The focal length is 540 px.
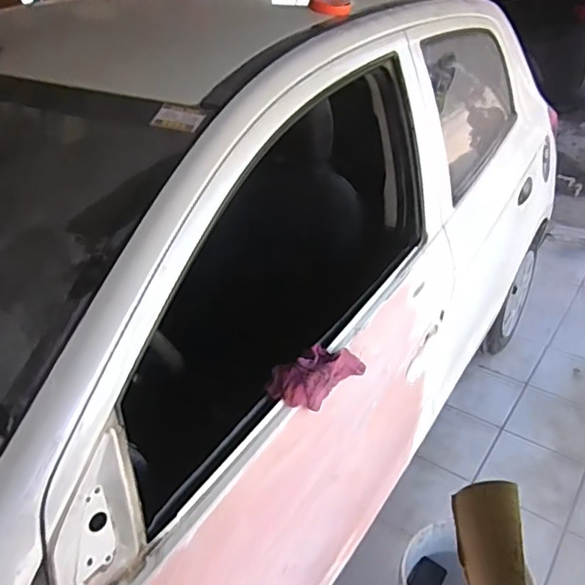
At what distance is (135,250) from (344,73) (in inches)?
23.26

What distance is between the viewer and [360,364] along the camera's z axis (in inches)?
38.98

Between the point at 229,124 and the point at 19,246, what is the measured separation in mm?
330

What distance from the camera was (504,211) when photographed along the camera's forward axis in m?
1.67

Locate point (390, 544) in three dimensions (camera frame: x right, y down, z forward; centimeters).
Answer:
(29.4, 75.8, 162.2)

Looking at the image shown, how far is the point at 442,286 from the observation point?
126.2 cm

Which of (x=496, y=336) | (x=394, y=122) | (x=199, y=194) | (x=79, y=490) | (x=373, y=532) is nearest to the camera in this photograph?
(x=79, y=490)

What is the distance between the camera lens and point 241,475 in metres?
0.80

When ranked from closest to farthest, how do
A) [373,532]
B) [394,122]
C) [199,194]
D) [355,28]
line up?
1. [199,194]
2. [355,28]
3. [394,122]
4. [373,532]

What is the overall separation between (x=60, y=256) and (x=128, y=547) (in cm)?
37.9

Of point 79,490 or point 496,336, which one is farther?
point 496,336

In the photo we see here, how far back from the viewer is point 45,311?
0.65m

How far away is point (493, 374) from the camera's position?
90.75 inches

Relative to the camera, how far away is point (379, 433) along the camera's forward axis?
115.5 centimetres

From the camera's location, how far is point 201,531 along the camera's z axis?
747mm

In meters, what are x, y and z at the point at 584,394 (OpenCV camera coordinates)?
(1.195, 0.419, 2.209)

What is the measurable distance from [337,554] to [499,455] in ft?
3.57

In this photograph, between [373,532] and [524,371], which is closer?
[373,532]

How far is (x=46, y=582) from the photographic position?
58.9 cm

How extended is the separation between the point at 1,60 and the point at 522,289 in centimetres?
209.7

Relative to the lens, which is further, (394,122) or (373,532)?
(373,532)

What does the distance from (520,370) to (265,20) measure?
1881 millimetres

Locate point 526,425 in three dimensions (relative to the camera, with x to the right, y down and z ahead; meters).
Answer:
(0.905, 0.514, 2.084)
